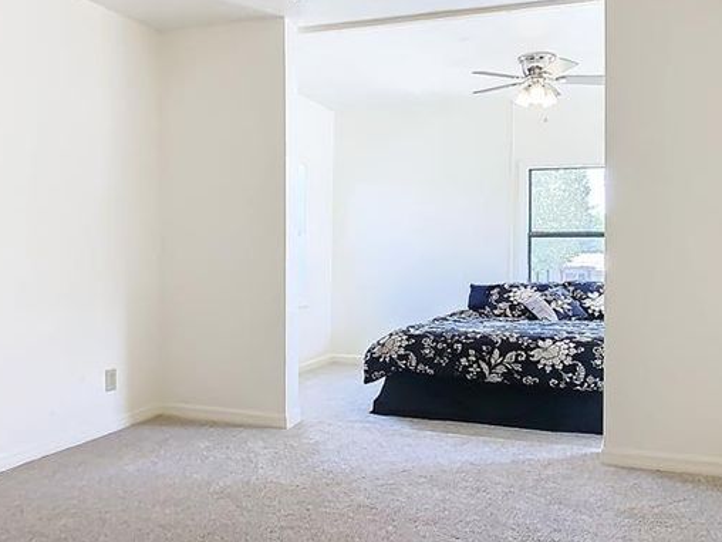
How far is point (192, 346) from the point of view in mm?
4540

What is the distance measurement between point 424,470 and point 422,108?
430 centimetres

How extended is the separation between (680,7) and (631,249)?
3.84ft

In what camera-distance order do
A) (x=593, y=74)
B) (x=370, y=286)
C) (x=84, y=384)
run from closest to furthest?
(x=84, y=384) < (x=593, y=74) < (x=370, y=286)

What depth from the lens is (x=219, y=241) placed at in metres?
4.46

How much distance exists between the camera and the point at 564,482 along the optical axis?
130 inches

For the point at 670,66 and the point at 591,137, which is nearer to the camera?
the point at 670,66

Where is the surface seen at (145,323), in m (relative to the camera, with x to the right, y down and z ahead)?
(-1.30, 0.32, 4.49)

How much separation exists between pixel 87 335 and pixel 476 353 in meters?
2.26

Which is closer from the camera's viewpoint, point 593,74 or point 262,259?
point 262,259

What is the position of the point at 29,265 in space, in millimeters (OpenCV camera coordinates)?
(-1636, -29, 3660)

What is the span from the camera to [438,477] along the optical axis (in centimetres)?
340

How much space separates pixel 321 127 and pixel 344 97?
1.58 feet

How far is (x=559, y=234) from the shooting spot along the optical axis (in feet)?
21.9

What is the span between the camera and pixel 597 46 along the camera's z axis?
498cm

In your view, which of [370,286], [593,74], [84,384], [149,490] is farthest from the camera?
[370,286]

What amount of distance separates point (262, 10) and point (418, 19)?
35.2 inches

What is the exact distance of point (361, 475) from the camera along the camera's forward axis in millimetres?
3418

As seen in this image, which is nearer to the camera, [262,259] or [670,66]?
[670,66]

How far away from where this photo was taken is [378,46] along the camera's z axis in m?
5.01

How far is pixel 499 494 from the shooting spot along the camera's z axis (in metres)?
3.15

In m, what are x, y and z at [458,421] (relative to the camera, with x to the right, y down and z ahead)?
(0.60, 0.93, 4.57)

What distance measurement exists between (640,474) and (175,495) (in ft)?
6.87
